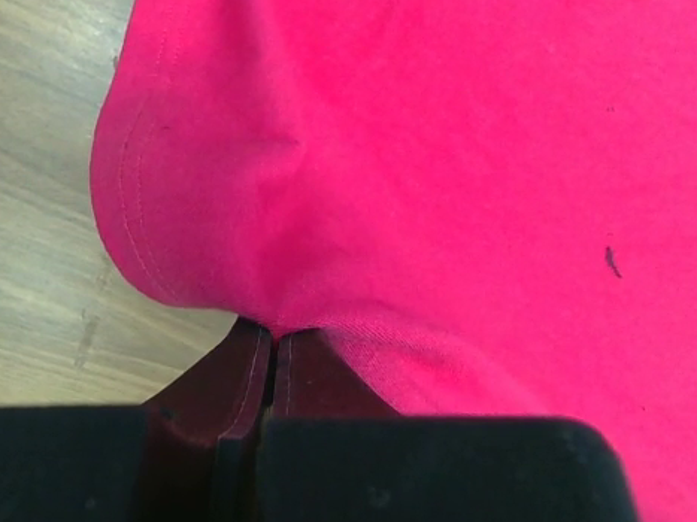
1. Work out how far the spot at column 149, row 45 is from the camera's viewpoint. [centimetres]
22.7 cm
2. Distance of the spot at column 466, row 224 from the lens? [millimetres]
282 mm
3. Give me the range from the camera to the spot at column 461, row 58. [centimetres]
26.2 cm
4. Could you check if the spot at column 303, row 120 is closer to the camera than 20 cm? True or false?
False
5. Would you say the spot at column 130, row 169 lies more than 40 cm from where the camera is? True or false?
False
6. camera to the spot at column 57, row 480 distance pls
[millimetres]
31 mm
